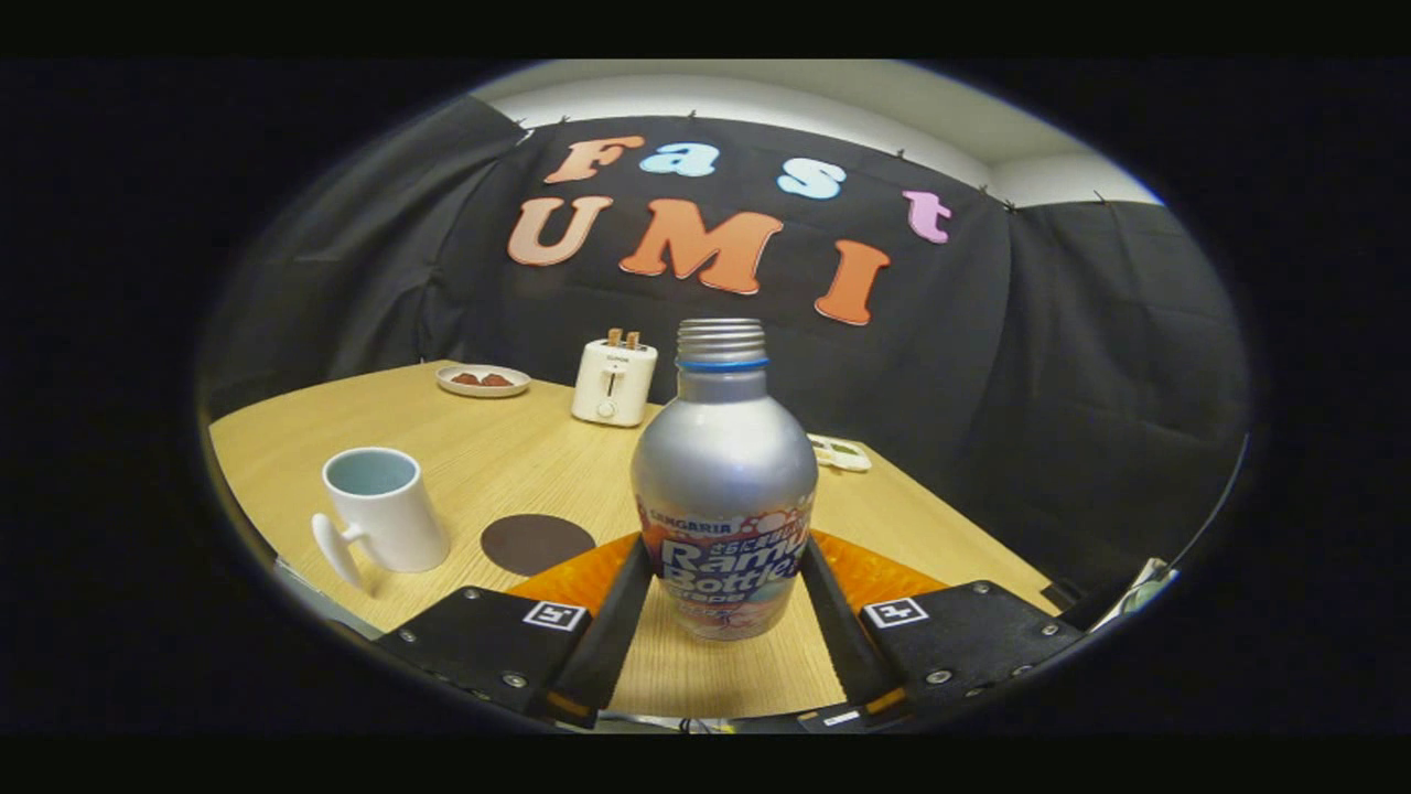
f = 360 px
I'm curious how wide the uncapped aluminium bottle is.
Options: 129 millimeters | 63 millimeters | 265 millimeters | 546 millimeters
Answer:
63 millimeters
